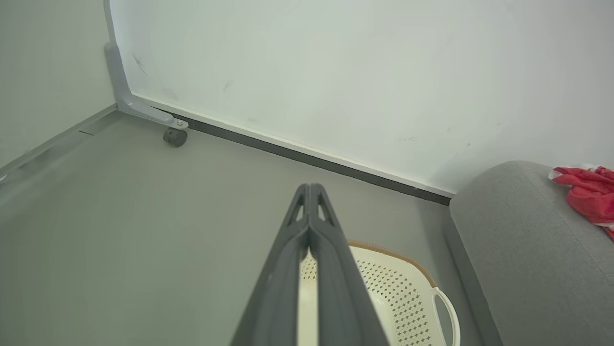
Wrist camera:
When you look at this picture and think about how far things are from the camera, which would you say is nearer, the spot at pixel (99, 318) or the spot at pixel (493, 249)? spot at pixel (99, 318)
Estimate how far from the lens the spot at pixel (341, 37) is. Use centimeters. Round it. 56
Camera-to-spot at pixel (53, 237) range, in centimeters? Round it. 43
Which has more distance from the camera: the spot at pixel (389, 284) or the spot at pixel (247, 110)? spot at pixel (247, 110)
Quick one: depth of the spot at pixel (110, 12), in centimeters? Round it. 51
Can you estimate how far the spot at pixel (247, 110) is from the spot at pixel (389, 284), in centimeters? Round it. 61
